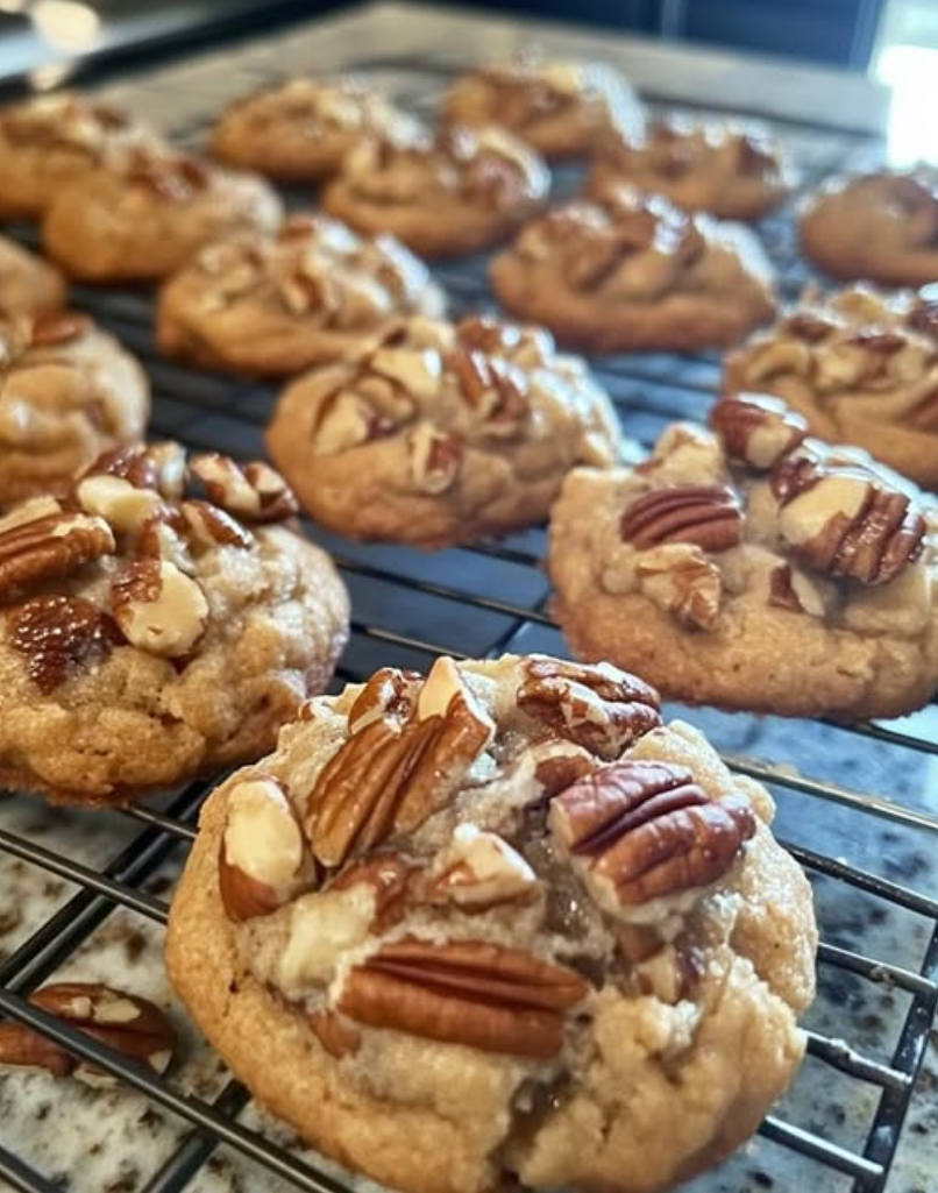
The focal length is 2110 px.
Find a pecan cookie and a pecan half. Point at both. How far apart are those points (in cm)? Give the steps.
Pecan cookie: pixel (441, 433), depth ≈ 39.9 cm
Pecan half: pixel (466, 996), depth ≈ 27.1 cm
Difference in the image plane ≈ 8.2 cm
Depth difference = 39.9 - 27.1 = 12.8 cm
Total distance = √(difference in the image plane² + depth difference²) = √(8.2² + 12.8²) = 15.2 cm
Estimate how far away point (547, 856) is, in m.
0.287
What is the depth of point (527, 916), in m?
0.279
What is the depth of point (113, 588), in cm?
33.7
